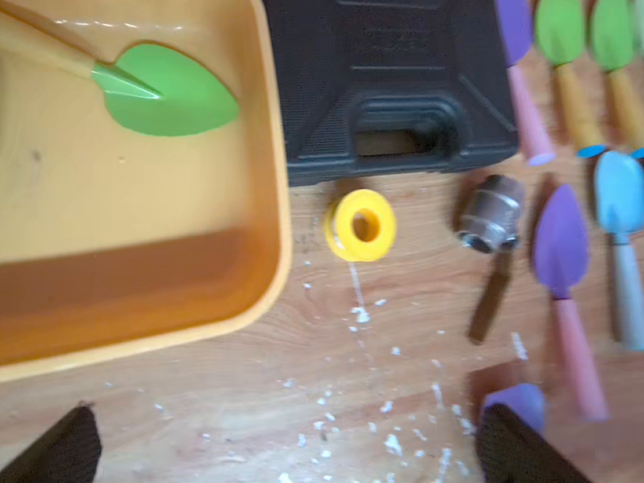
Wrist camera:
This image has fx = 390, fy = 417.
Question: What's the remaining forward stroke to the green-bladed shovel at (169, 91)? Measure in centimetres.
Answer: 25.5

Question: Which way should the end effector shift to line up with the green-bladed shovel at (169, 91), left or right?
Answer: left

